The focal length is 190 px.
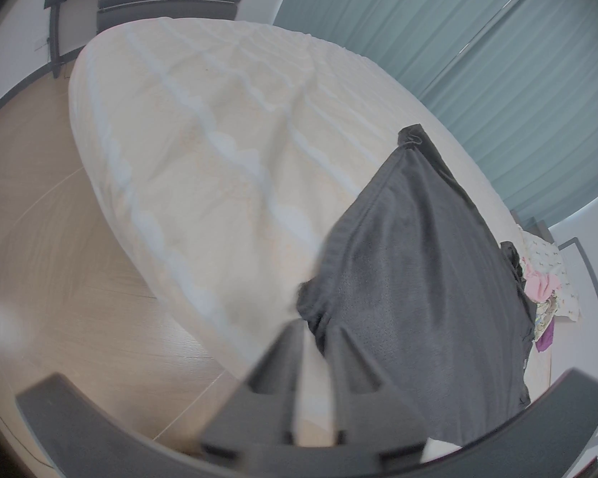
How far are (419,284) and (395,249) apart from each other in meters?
0.04

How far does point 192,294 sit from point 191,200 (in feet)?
0.18

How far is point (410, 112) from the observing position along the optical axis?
1.520 ft

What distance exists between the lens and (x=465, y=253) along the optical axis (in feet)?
0.69

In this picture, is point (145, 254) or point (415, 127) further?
point (415, 127)

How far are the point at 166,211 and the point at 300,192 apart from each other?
88 mm

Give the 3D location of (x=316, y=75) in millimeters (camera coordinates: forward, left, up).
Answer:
(255, -26, 286)

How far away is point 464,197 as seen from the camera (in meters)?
0.28

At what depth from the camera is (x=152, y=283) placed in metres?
0.12

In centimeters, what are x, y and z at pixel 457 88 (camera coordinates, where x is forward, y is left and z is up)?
(80.0, -113.9, 109.0)

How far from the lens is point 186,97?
124 millimetres

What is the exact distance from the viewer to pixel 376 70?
66.8 centimetres

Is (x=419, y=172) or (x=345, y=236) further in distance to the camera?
(x=419, y=172)

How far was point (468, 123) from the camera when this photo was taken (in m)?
0.91

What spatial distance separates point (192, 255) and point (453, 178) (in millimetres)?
426

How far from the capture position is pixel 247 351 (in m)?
0.09

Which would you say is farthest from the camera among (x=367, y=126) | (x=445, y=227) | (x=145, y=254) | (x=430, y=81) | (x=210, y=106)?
(x=430, y=81)

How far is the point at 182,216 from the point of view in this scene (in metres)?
0.10

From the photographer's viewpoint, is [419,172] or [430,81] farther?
[430,81]

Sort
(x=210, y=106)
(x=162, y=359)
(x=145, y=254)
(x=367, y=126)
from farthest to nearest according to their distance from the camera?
(x=162, y=359) > (x=367, y=126) > (x=210, y=106) > (x=145, y=254)

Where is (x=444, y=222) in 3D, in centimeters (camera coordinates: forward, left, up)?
(20.8, -19.6, 2.0)

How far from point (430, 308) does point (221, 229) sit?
0.18 meters

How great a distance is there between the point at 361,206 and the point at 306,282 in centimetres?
8.3
